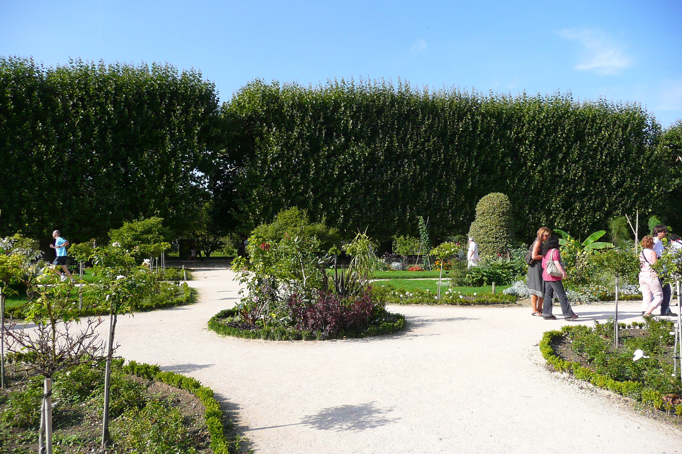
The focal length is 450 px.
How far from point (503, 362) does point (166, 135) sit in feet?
59.4

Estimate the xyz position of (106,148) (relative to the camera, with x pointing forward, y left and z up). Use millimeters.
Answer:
(19094, 10043, 3363)

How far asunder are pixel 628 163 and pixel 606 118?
8.36 ft

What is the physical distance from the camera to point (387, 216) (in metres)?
21.6

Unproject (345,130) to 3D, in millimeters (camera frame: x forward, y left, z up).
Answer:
(21297, -197, 4632)

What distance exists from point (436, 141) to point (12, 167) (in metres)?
18.2

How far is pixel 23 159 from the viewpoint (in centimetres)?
1786

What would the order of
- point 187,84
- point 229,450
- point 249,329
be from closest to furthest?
point 229,450, point 249,329, point 187,84

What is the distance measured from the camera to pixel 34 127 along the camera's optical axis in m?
18.1

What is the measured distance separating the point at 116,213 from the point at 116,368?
52.9 feet

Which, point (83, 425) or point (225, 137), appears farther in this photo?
point (225, 137)

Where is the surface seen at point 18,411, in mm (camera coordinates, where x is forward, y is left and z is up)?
(3857, 2792, -1600)

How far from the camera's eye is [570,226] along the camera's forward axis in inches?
888

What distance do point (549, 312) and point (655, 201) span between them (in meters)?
18.9

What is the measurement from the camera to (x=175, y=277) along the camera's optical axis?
49.3ft

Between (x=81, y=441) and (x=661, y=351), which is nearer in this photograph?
(x=81, y=441)

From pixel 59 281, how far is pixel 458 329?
5.90m

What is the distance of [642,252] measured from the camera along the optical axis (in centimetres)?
767

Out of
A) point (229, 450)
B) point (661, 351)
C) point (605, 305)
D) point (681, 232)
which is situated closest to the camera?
point (229, 450)

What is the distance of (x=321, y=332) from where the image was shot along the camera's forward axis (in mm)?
6902

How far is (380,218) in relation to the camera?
21.5 m

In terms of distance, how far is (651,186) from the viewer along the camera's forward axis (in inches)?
887

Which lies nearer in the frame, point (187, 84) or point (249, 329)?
point (249, 329)
